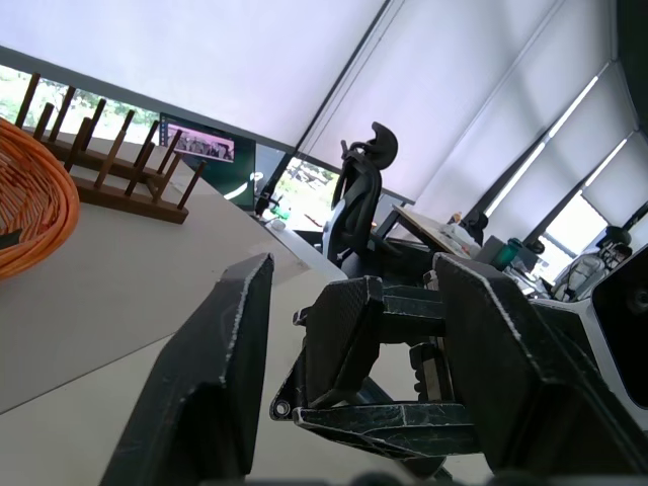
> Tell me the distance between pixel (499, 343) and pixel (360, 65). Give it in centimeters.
151.9 cm
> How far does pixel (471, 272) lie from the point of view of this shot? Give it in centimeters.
8.3 cm
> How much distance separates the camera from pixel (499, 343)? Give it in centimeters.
6.9 cm
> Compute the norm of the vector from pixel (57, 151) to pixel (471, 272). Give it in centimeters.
51.7 cm
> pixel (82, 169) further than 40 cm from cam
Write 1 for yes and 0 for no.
1
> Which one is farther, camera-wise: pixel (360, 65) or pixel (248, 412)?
Pixel (360, 65)
